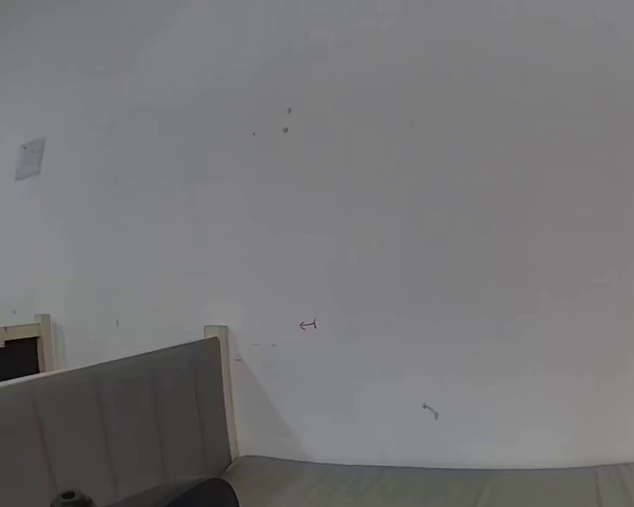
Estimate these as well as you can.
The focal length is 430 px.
distance from camera to the point at column 156, row 197 (millimeters)?

About 1375 mm

whats closer to the camera the point at column 529, row 457 or the point at column 270, row 232

The point at column 529, row 457

need distance the point at column 529, row 457 to the point at column 335, row 56
I need it in millimeters.

About 1245 mm

Depth reading at the point at column 486, row 485 (millimeters)?

About 871 mm

what is distance between the point at column 630, row 302 and the point at column 365, row 360
I need it in millimeters.

About 720 mm

